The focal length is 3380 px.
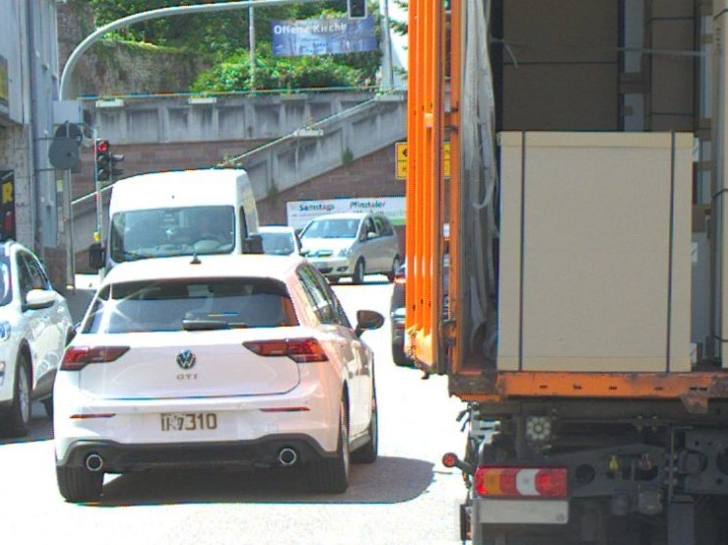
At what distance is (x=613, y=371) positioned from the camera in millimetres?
12837

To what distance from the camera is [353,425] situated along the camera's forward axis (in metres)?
19.4

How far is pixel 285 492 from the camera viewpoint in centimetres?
2033

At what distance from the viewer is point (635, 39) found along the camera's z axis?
1749 cm

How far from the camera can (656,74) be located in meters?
17.4

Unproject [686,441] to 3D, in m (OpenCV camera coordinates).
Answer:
(1.28, 0.67, 13.56)

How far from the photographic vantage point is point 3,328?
27.7 meters

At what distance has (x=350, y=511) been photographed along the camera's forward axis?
19.2m

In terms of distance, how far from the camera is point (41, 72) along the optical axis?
59813mm

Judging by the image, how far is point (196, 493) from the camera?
20.6 metres

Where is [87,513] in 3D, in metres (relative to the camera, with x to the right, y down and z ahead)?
(-1.60, 1.38, 19.44)

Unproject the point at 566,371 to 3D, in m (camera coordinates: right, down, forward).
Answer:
(0.77, 0.37, 12.84)
